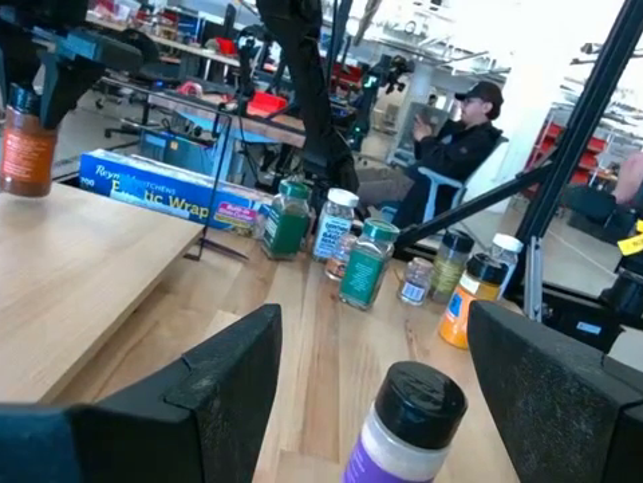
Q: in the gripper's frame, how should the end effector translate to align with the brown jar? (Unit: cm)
left 30.3 centimeters, then up 0.9 centimeters

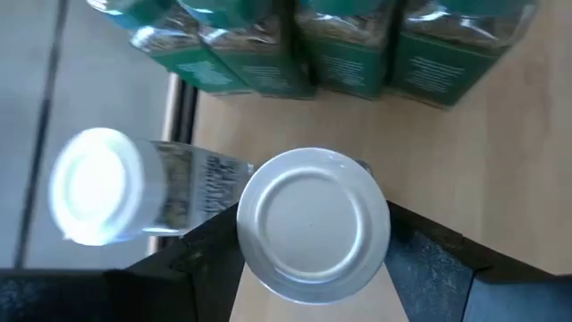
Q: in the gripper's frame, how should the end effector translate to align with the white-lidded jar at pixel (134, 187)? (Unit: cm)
left 6.2 centimeters, then up 1.4 centimeters

